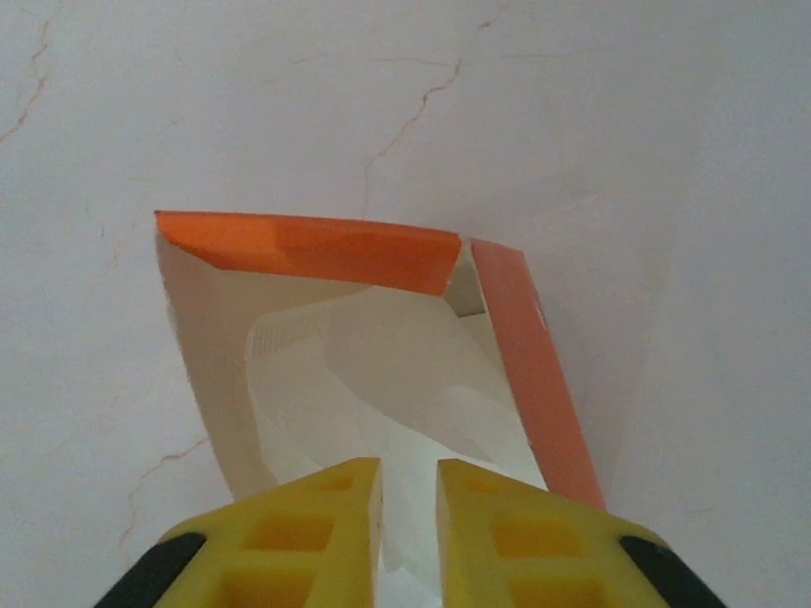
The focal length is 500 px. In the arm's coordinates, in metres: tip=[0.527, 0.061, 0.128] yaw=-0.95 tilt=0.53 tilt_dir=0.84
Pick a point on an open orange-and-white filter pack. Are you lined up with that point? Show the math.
Open orange-and-white filter pack: pixel (304, 247)
Going straight down, the gripper lands at: (429, 433)
Gap right in the picture ≈ -0.014 m
Gap up in the picture ≈ 0.042 m
Picture right, in the arm's axes = (cos(yaw), sin(yaw)) = (cos(-0.95), sin(-0.95)) = (0.582, -0.813)
Picture up, in the arm's axes = (-sin(yaw), cos(yaw)) = (0.813, 0.582)
Move = gap right × picture right + gap up × picture up = -0.014 × (0.582, -0.813) + 0.042 × (0.813, 0.582) = (0.026, 0.036) m
Goal = tip + move = (0.527, 0.061) + (0.026, 0.036) = (0.553, 0.097) m
Length of the move = √(0.026² + 0.036²) = 0.044 m
Lined up (within 0.02 m)? 0.044 ≥ 0.02, so no
